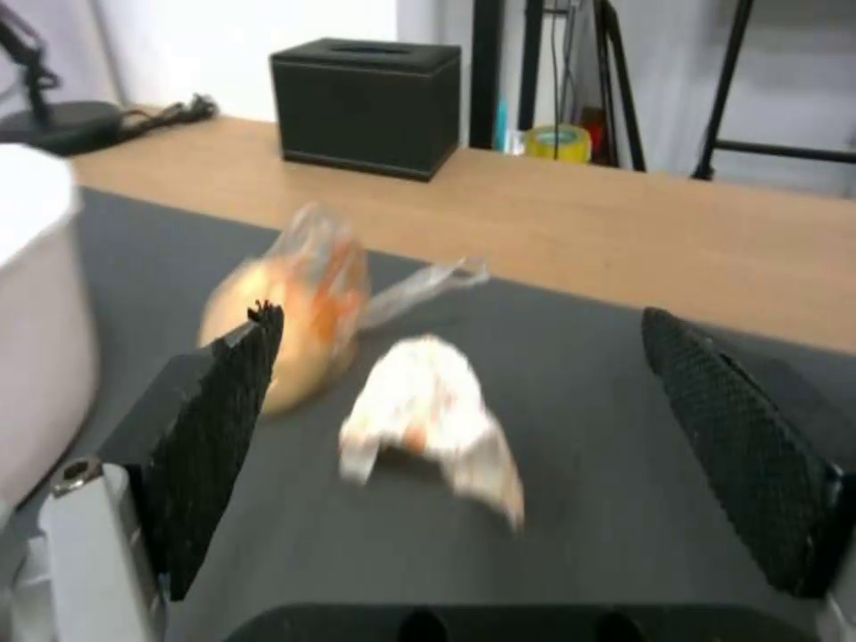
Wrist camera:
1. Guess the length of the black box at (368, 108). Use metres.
0.221
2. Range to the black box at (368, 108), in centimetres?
48.1
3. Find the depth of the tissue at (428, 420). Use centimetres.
19.8
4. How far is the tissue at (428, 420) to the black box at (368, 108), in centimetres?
35.9
